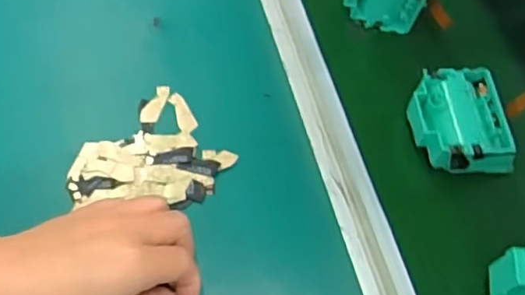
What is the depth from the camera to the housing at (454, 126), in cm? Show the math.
Edges: (407, 120), (508, 120)
Real span parallel to the image plane ≈ 7.8 cm
Span in pixels = 508 - 407 = 101 px
Focal length ≈ 580 px
Depth = focal length × real span / span in pixels = 580 × 7.8 / 101 = 44.8 cm
